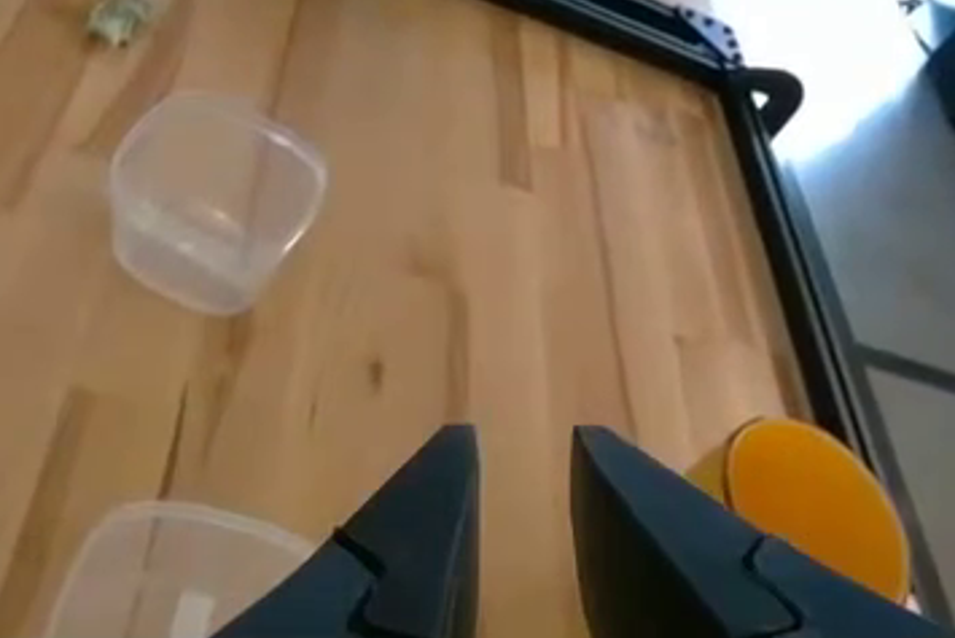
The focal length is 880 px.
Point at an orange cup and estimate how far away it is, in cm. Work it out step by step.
Location: (778, 475)
Opposite edges: (724, 443), (908, 545)
Apparent size = sqrt((908 - 724)^2 + (545 - 443)^2) = 210 px
True size ≈ 8.5 cm
Depth = focal length * true size / apparent size = 880 * 8.5 / 210 = 35.6 cm
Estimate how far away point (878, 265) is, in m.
2.403
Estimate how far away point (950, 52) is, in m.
3.312
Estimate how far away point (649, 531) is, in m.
0.080
